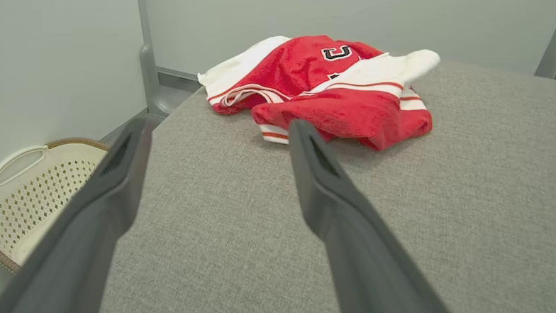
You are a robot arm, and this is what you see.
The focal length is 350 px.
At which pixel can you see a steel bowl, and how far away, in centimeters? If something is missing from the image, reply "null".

null

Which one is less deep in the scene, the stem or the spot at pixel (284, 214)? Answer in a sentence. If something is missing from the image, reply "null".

null

Find the basket. Give the pixel, then the depth in centimeters. If something is missing from the image, reply "null".

(32, 194), 59.0 cm

How far is it from the spot at pixel (358, 219) over to the spot at pixel (89, 275)? Tell me briefly.

Around 5.5 cm, point to point.

